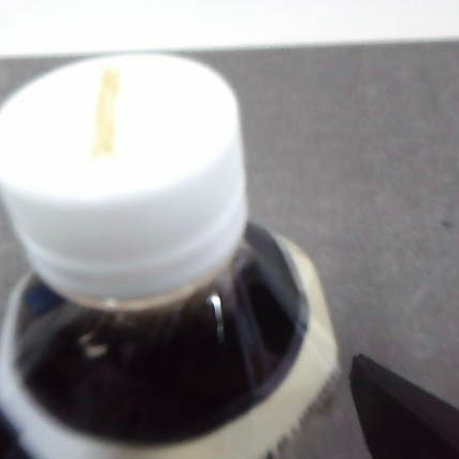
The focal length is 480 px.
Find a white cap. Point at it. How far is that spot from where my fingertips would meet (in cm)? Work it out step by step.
Where the fingertips would meet: pixel (192, 372), depth ≈ 12.3 cm
White cap: pixel (117, 171), depth ≈ 5.5 cm
Ahead = object depth - fingertip depth = 5.5 - 12.3 = -6.8 cm
Right of the fingertips ≈ -0.9 cm
Down from the fingertips ≈ -3.9 cm
Straight-line distance = √(ahead² + right² + down²) = √((-6.8)² + (-0.9)² + (-3.9)²) = 7.9 cm
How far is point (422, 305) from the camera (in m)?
0.281
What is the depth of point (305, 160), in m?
0.386
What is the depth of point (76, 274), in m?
0.063
